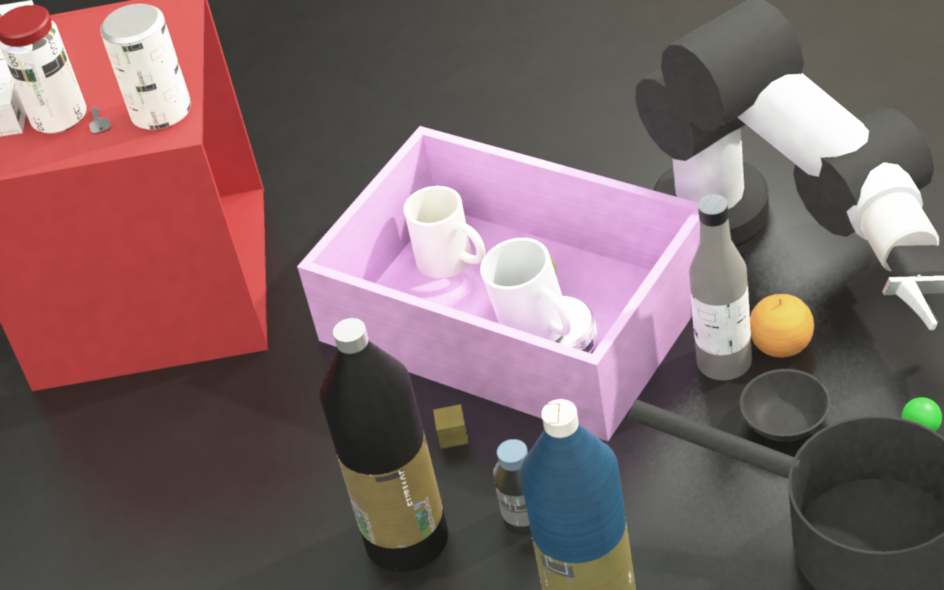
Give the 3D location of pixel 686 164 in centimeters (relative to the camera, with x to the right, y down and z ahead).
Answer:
(24.5, -14.9, 210.4)

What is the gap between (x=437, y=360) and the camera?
2.035m

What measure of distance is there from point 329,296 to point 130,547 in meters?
0.351

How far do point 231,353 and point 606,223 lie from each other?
46.0 cm

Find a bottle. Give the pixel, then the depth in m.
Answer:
(575,507), 1.610 m

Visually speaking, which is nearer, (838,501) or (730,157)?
(838,501)

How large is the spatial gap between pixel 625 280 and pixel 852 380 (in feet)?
0.980

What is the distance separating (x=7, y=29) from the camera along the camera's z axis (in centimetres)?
189.4

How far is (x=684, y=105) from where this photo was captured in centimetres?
200.0

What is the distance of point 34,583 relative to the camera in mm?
1943

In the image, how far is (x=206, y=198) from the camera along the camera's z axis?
1.976 meters

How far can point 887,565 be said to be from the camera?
170.8 centimetres

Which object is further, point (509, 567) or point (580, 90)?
point (580, 90)

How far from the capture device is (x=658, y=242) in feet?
6.878

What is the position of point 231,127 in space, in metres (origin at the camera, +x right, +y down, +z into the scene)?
(-0.296, -0.207, 2.269)

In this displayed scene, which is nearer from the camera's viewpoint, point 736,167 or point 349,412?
point 349,412

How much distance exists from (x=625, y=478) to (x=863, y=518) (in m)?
0.249

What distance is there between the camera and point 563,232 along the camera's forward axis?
85.65 inches
